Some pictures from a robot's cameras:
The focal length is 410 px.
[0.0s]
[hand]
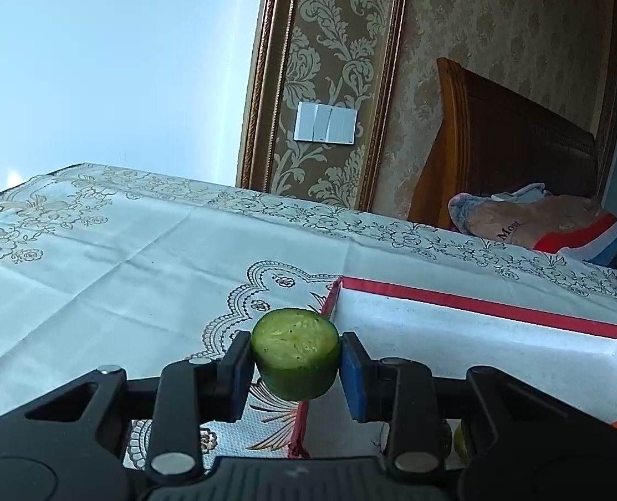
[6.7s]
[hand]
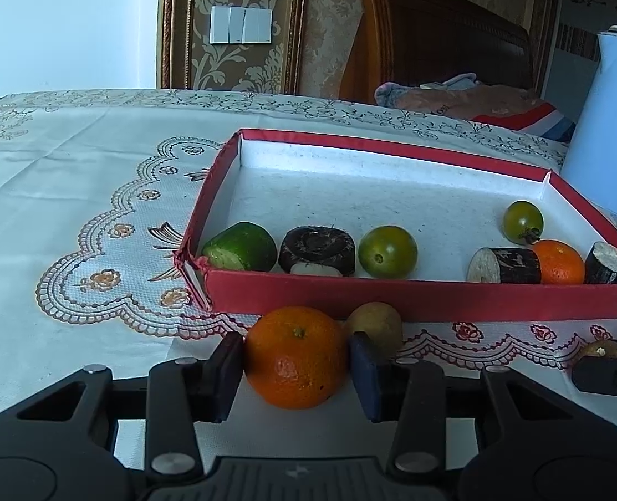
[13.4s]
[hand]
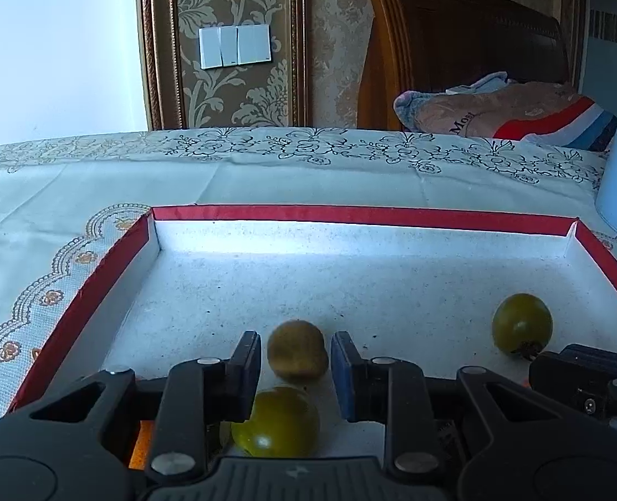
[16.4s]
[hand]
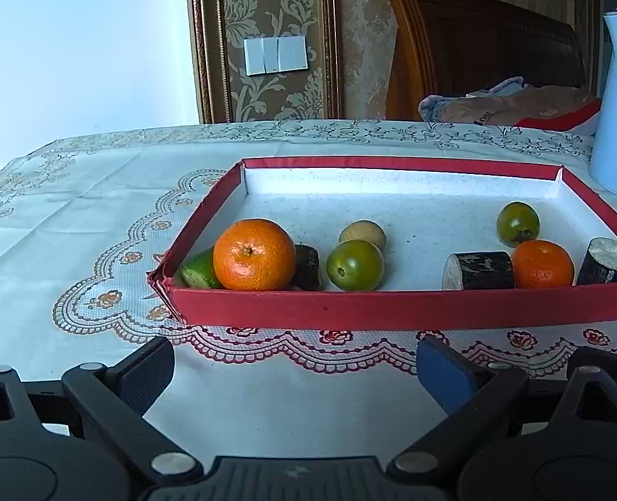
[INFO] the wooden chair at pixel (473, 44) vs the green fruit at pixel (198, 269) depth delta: 42 inches
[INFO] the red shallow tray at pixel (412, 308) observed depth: 8 inches
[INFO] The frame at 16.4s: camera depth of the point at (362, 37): 45 inches
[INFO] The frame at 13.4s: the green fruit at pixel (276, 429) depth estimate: 6 inches
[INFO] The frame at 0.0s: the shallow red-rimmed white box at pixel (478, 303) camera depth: 14 inches
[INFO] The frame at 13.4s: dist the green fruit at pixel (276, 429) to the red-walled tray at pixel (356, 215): 6 inches
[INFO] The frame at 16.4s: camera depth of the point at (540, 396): 3 inches
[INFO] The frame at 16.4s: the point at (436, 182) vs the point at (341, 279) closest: the point at (341, 279)
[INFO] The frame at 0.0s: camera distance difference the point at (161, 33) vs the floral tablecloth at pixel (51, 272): 15 inches
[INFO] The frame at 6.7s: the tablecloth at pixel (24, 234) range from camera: 9 inches
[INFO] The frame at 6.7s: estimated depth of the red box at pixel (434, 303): 8 inches
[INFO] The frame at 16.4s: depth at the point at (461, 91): 51 inches
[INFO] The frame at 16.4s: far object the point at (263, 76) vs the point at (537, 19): the point at (537, 19)
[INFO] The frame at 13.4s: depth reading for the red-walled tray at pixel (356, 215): 11 inches
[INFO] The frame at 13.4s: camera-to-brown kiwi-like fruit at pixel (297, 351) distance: 7 inches
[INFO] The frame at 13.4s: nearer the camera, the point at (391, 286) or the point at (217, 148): the point at (391, 286)
